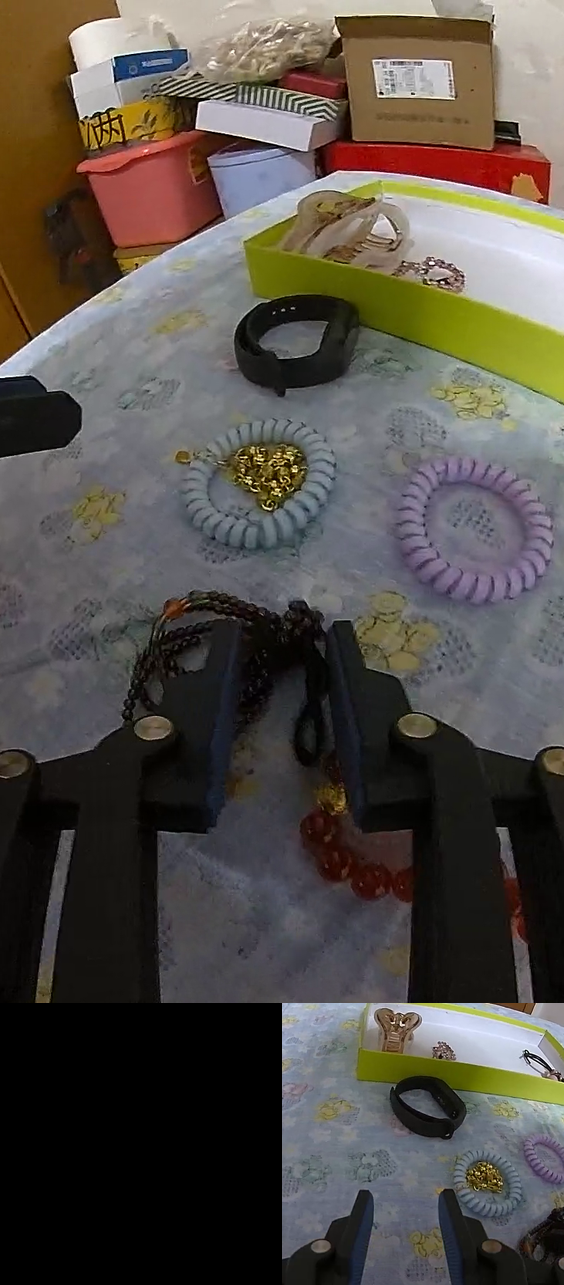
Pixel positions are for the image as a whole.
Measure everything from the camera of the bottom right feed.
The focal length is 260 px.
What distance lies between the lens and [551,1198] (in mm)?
191

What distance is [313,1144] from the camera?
0.575ft

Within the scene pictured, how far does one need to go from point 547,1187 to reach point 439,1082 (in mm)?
131

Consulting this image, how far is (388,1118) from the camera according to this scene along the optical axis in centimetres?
20.6

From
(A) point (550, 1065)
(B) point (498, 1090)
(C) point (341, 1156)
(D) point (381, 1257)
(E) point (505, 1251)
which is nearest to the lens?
(E) point (505, 1251)

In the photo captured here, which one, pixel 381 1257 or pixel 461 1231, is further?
pixel 381 1257

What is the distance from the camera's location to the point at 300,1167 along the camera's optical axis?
0.528 ft

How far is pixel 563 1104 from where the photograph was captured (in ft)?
0.915

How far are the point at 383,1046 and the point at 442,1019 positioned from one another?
15.7 centimetres

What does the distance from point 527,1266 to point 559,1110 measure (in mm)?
246

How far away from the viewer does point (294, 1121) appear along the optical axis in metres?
0.184

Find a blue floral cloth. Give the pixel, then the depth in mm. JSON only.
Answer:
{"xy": [307, 1169], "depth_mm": 161}

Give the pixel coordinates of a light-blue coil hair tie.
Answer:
(513,1185)

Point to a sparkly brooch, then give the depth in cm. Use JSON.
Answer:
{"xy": [444, 1050], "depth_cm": 27.1}

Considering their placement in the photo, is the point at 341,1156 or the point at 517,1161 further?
the point at 517,1161

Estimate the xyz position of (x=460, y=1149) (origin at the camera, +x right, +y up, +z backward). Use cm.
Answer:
(2.9, -0.4, -20.3)

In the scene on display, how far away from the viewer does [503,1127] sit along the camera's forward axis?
9.02 inches

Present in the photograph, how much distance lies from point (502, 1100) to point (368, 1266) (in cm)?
20.3

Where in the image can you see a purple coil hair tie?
(547, 1158)

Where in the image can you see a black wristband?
(429, 1113)

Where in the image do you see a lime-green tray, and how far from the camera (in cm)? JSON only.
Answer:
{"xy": [471, 1079], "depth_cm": 23.9}

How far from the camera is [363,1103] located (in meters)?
0.211

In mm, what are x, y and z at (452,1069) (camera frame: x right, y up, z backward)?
(27, 67, -228)
